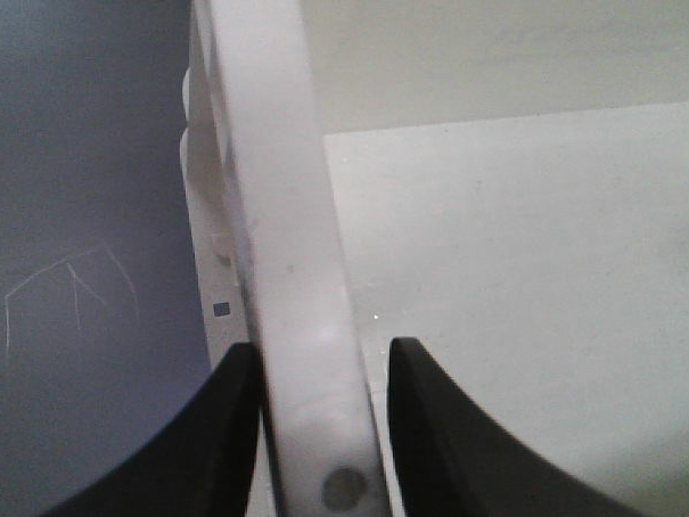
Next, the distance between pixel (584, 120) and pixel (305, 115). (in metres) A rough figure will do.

0.33

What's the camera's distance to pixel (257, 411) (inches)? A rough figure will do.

4

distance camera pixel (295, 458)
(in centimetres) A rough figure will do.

8

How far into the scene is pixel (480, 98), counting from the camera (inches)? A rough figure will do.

13

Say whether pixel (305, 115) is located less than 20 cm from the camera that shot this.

yes

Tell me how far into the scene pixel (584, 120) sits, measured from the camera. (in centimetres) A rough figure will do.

38

